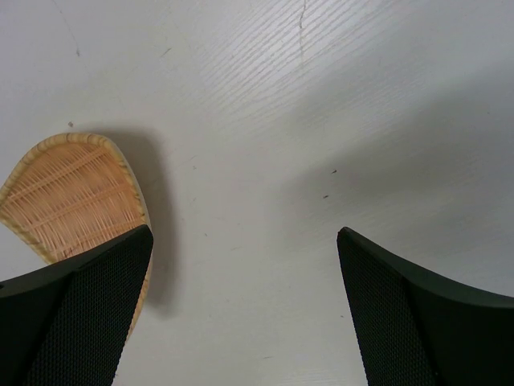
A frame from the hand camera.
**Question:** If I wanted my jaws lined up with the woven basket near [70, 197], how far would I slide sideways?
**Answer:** Approximately 20.4 centimetres to the left.

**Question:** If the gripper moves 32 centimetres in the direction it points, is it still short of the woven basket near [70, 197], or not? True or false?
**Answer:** False

